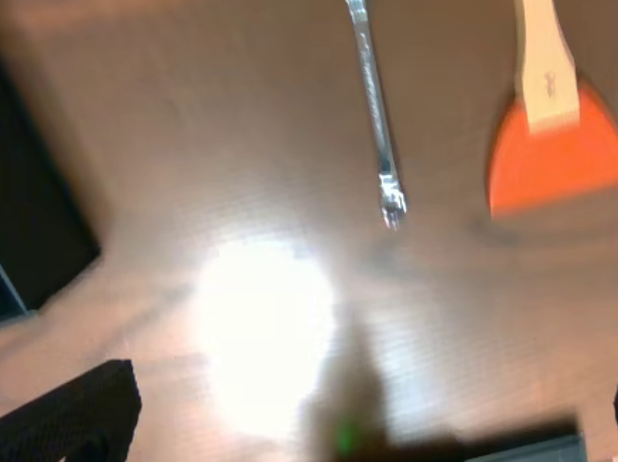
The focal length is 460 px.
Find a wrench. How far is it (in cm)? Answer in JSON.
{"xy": [365, 51], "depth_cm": 29.0}
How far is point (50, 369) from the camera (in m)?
0.353
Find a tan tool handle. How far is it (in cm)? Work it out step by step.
Position in the image: (547, 86)
Endpoints: (521, 54), (566, 45)
Span in pixels = sqrt((566 - 521)**2 + (54 - 45)**2) = 46 px
Physical span ~ 2.8 cm
Distance = focal length * physical span / span in pixels = 460 * 2.8 / 46 = 28.0 cm
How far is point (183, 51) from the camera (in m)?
0.285
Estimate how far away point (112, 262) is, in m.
0.328
